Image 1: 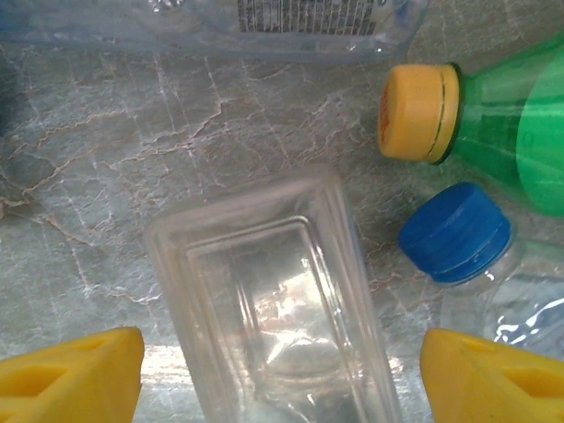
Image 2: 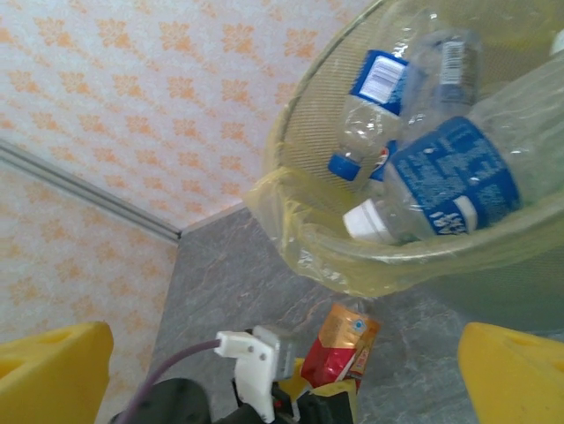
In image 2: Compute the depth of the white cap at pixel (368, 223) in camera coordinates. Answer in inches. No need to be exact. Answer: 8 inches
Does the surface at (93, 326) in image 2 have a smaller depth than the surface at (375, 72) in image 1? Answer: yes
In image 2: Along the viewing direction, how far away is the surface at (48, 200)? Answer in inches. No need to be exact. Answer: 31 inches
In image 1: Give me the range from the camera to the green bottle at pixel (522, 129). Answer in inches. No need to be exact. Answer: 4 inches
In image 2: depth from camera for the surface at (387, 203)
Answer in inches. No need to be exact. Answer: 8 inches
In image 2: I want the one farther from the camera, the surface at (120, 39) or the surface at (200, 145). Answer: the surface at (200, 145)
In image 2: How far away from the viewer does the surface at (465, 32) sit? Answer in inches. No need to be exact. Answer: 10 inches
